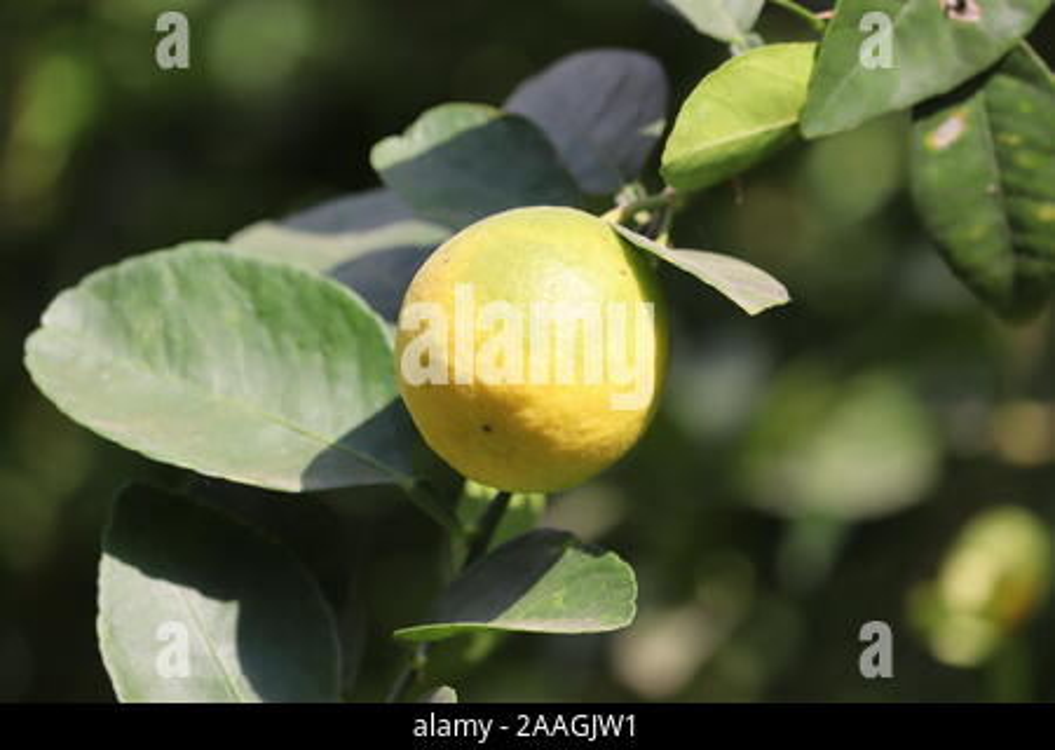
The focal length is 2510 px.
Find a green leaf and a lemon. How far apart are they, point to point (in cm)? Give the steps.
Green leaf: pixel (228, 371), depth ~ 49.6 cm
Lemon: pixel (533, 348), depth ~ 43.5 cm
Gap across the image ~ 6.0 cm
Depth gap = 49.6 - 43.5 = 6.1 cm
Distance = sqrt(gap across the image**2 + depth gap**2) = sqrt(6.0**2 + 6.1**2) = 8.6 cm
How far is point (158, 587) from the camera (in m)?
0.483
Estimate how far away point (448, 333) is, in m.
0.437
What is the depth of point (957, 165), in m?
0.490
